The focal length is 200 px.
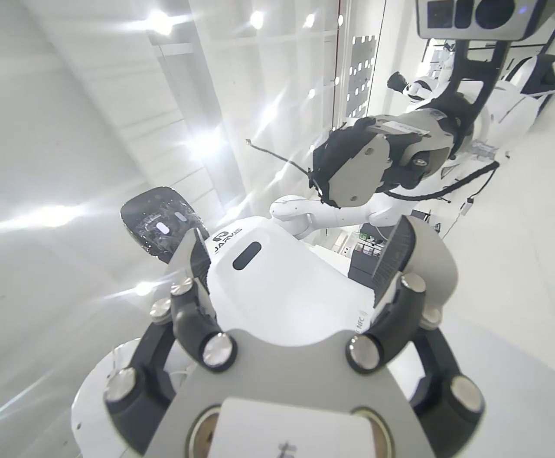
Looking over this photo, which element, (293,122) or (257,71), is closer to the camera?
(257,71)

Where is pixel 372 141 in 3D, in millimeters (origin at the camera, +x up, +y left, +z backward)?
(47, -51, -125)

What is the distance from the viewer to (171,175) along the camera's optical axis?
12.881 feet

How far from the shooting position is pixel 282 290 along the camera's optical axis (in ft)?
1.069

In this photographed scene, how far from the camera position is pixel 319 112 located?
6514 millimetres

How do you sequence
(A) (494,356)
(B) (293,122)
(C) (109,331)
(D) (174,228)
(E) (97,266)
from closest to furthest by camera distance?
1. (A) (494,356)
2. (D) (174,228)
3. (E) (97,266)
4. (C) (109,331)
5. (B) (293,122)

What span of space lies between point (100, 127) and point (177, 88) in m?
1.439

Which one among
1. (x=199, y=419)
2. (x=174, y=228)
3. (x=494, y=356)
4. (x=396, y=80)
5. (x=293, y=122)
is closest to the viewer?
(x=199, y=419)

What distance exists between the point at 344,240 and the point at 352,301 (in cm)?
620.0

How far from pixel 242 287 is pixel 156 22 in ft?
15.913

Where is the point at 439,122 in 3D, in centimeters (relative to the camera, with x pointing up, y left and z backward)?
(8.2, -12.9, -17.2)

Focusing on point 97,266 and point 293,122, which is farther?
point 293,122

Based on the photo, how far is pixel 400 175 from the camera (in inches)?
5.88

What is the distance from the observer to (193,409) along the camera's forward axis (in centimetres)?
4.9

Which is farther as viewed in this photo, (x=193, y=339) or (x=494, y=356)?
(x=494, y=356)

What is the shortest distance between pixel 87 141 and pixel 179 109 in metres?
1.523

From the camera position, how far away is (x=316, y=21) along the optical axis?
531.6 cm

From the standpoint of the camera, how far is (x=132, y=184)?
11.368 ft

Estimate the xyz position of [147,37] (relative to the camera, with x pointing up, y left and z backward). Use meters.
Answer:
(2.882, 2.393, -3.149)

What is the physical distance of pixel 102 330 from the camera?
3.588 meters

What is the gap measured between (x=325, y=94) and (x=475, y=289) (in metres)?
6.611

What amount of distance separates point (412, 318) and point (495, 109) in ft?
0.865

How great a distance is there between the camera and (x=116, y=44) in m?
2.925
